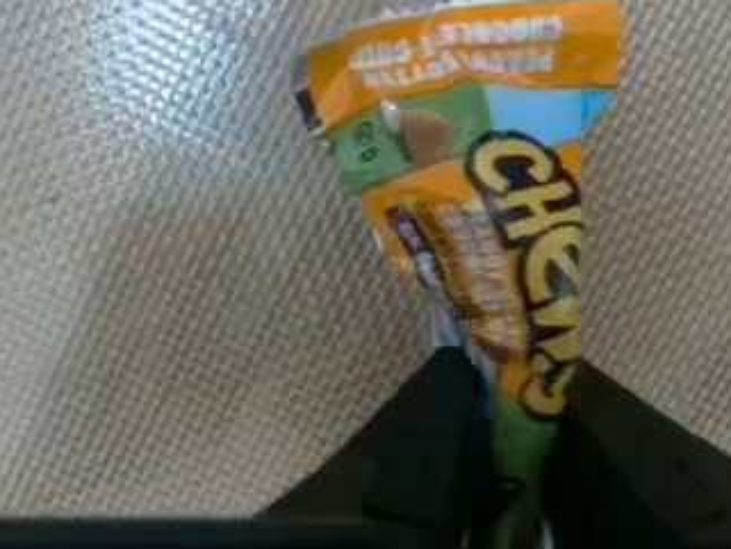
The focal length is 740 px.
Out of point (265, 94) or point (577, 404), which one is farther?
point (265, 94)

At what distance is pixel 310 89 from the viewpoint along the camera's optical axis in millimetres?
96

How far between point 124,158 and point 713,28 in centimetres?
9.2

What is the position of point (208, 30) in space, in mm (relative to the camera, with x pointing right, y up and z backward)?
(-23, 36, -111)

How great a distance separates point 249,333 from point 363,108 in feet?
0.150

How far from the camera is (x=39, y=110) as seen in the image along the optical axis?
115mm

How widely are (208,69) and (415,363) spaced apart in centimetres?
5.5

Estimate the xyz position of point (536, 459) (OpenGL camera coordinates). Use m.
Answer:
(0.021, -0.023, -0.089)

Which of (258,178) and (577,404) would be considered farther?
(258,178)

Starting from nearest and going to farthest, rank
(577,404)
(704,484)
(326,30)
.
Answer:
(704,484) < (577,404) < (326,30)

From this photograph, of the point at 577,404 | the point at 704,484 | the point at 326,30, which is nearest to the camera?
the point at 704,484

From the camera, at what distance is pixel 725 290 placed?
0.115 m

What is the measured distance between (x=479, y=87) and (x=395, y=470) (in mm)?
45

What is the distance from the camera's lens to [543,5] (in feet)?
0.272

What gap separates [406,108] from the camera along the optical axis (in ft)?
0.291

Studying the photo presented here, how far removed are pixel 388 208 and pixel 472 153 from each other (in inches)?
0.51

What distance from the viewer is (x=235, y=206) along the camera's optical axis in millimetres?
116

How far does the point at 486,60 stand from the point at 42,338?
3.28 inches

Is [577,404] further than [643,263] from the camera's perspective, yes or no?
No

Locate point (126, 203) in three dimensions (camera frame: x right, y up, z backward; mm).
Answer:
(-36, 11, -117)

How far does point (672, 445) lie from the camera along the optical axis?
7.0cm

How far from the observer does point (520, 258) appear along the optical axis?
0.283ft

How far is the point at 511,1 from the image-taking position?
84mm
